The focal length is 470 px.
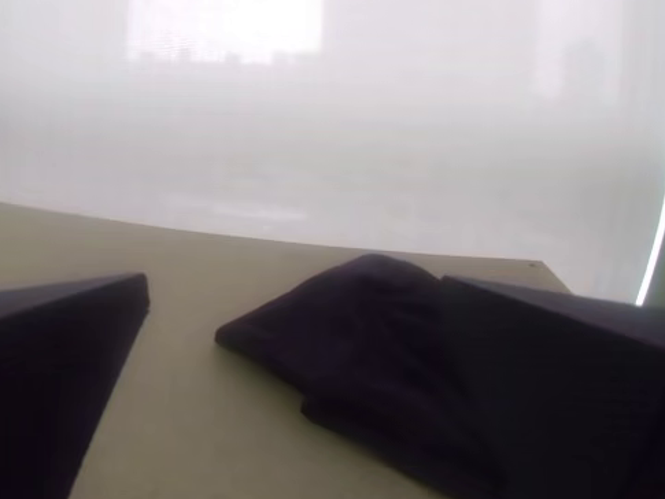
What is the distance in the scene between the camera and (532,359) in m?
0.07

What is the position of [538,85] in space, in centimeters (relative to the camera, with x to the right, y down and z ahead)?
(30.3, -22.5, 60.6)

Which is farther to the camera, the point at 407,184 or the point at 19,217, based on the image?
the point at 407,184

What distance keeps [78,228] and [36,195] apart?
0.27m

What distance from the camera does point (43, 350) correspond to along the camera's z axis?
0.199ft

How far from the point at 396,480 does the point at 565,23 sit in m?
0.63

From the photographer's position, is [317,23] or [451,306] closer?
[451,306]

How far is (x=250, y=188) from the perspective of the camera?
2.202 ft

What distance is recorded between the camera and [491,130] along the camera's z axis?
2.074ft

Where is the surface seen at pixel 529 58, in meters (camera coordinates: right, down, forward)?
(0.289, -0.261, 0.592)

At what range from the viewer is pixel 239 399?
0.978 feet

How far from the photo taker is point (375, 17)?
57.9 cm

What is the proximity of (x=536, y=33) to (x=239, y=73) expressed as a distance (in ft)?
1.43

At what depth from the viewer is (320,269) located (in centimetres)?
50.1

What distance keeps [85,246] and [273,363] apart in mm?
297

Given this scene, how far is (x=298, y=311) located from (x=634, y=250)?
0.65m

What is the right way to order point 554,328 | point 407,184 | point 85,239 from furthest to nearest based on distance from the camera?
1. point 407,184
2. point 85,239
3. point 554,328

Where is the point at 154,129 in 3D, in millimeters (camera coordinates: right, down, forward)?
(-264, -173, 646)

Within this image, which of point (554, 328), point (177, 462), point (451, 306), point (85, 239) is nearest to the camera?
point (554, 328)

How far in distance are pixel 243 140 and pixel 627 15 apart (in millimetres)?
629

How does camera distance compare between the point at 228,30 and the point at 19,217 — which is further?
the point at 228,30

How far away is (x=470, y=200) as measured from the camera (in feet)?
2.19

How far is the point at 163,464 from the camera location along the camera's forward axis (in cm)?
23.3
